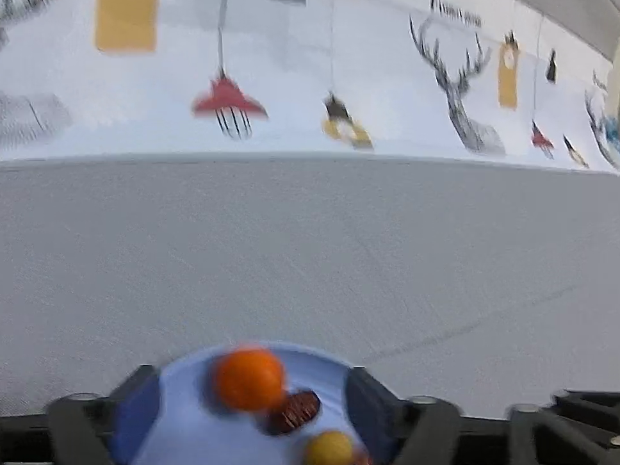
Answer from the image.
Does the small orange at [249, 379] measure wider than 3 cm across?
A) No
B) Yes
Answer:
B
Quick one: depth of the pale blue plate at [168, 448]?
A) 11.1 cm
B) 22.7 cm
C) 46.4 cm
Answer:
B
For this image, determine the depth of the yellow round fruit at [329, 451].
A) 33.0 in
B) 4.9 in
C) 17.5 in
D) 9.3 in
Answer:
D
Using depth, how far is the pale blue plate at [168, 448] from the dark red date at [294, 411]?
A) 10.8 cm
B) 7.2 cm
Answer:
B
